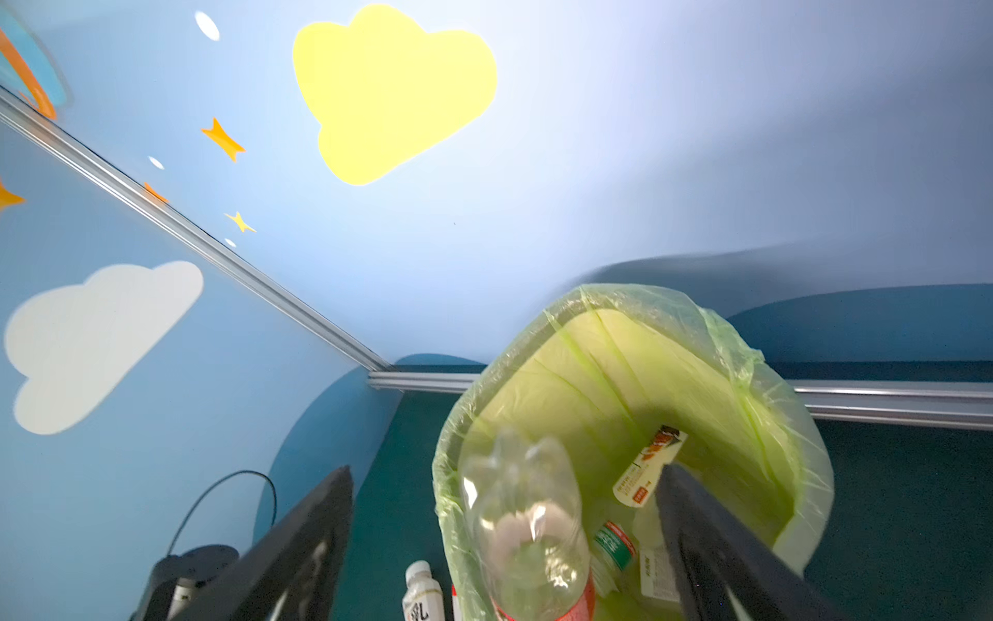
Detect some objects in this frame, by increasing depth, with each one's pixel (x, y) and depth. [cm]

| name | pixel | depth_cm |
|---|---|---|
| trash bin | [602, 367] | 40.1 |
| white bottle | [422, 601] | 53.4 |

